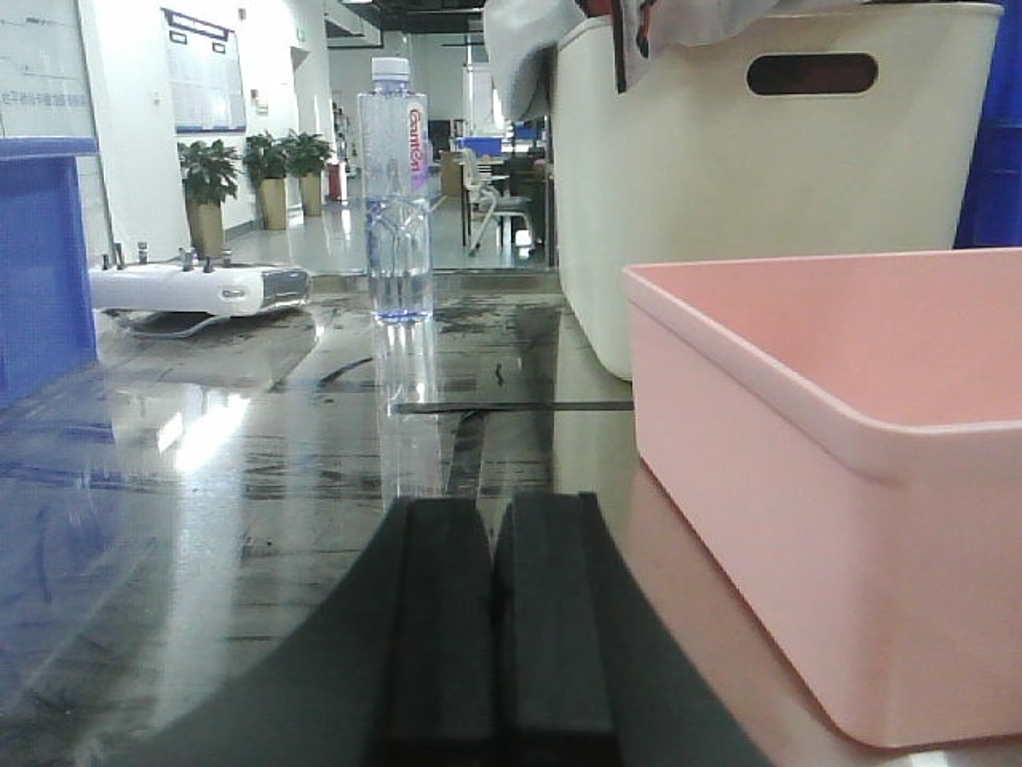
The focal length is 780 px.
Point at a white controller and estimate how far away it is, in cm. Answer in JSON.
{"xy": [194, 291], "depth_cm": 65.6}
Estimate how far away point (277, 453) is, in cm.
43.1
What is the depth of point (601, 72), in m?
0.481
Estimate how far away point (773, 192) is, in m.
0.475
